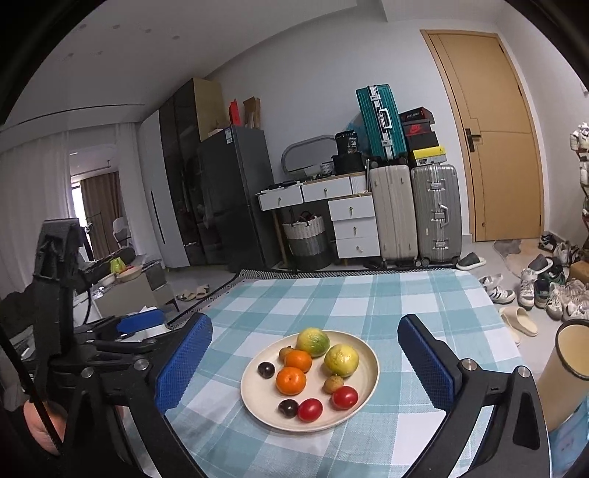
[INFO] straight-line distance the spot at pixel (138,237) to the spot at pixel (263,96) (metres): 2.6
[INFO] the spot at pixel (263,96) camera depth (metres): 2.1
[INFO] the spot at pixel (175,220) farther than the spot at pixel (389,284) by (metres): 2.1
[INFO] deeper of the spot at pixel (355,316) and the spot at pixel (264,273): spot at pixel (264,273)
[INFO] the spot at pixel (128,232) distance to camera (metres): 3.0
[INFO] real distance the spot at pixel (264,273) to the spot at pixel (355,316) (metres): 1.7
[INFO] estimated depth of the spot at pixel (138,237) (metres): 2.7
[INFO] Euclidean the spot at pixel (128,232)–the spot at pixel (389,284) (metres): 4.0
